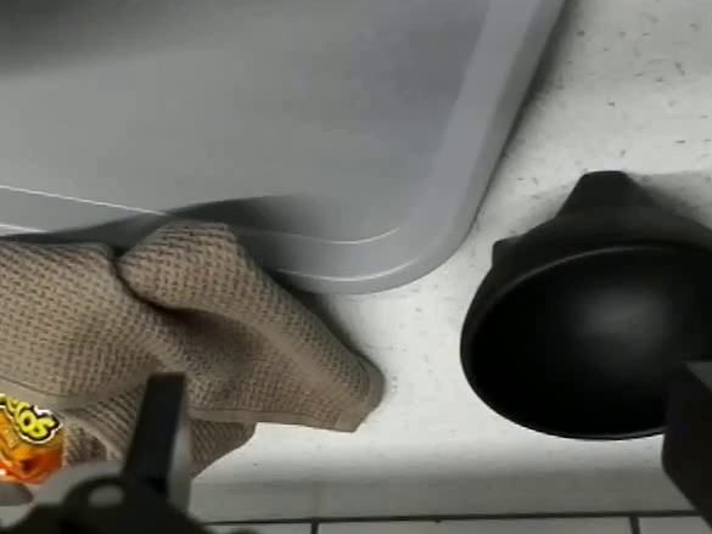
[request] Give the depth of the brown cloth at <23, 302> relative to the camera.
A) 14 inches
B) 7 inches
[reply] A
[request] What's the camera depth reading for the black bowl at <606, 339>?
A) 16 inches
B) 11 inches
[reply] A
[request] If you stretched a string from pixel <297, 236> straight to pixel <108, 117>, how long would it be?
A) 6 inches
B) 4 inches
[reply] B
[request] Is it pixel <1, 117> or pixel <446, 485> that's farther from the camera?
A) pixel <1, 117>
B) pixel <446, 485>
[reply] B
[request] What is the depth value of pixel <553, 376>?
A) 2 inches
B) 4 inches
C) 8 inches
D) 16 inches
[reply] D
[request] Which is closest to the camera between pixel <566, 460> and pixel <108, 117>?
A) pixel <566, 460>
B) pixel <108, 117>
[reply] B
[request] How far into the scene is pixel <321, 212>, counting from the camera?
A) 10 inches
B) 16 inches
C) 6 inches
D) 25 inches
[reply] B
[request] Could you estimate how far pixel <297, 236> is from the camera?
A) 16 inches
B) 30 inches
[reply] A
